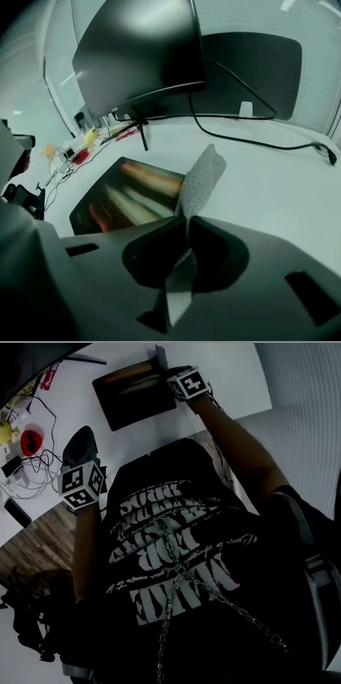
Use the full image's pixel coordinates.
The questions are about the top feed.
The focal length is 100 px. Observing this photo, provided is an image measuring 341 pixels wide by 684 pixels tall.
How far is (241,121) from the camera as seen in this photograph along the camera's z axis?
0.789 ft

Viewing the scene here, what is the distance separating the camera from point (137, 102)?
0.232 meters

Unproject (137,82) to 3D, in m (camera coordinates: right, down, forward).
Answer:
(-0.084, -0.201, 0.188)

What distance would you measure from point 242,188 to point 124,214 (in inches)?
7.43

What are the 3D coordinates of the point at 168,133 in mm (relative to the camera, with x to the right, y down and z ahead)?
(-9, -110, 296)

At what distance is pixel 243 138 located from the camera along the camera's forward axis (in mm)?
189

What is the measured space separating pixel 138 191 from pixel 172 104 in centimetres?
35.0

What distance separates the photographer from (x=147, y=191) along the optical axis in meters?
0.173

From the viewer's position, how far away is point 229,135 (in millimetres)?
209

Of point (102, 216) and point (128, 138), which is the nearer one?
point (102, 216)

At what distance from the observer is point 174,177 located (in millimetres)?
174

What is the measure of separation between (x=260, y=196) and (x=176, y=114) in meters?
0.402

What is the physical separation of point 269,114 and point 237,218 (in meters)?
0.321

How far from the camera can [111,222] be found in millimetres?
150

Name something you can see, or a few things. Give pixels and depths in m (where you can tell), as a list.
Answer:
- grey cloth (202,179): 0.121 m
- black cable (264,143)

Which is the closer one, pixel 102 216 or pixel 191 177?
pixel 191 177

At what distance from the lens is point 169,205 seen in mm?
142
